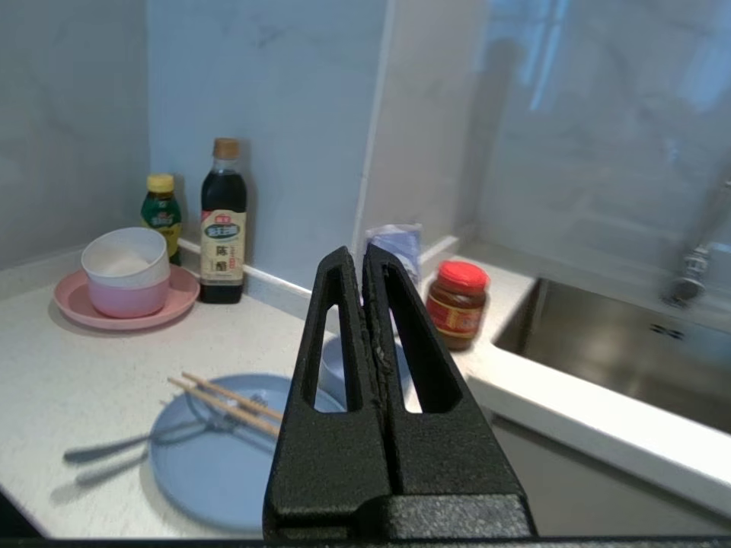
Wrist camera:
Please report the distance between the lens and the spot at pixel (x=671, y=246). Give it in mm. about 1065 millimeters
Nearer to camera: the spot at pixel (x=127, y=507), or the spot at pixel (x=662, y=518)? the spot at pixel (x=127, y=507)
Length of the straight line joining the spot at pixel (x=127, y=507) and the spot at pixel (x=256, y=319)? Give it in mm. about 362 millimeters
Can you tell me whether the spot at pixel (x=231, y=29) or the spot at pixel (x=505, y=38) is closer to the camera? the spot at pixel (x=231, y=29)
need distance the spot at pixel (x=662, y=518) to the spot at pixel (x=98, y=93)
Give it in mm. about 963 millimeters
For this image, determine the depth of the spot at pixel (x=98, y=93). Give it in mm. about 695 millimeters
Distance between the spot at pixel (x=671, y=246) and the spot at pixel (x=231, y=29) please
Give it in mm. about 945 millimeters
